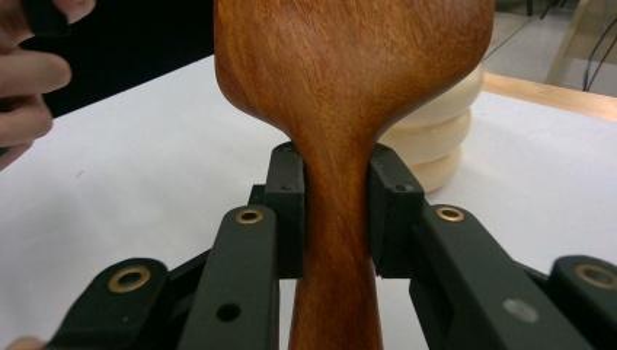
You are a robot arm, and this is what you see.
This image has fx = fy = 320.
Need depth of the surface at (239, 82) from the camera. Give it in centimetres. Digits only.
9.0
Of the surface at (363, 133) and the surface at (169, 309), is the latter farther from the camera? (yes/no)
no
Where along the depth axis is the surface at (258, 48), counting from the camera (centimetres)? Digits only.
8.7
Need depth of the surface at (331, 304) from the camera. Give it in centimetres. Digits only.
8.4
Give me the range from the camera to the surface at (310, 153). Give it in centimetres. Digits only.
9.0
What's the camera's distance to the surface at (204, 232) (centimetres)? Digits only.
24.6
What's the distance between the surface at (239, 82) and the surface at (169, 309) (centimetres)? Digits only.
6.0
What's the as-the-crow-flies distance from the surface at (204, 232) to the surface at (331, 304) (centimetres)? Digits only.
18.4
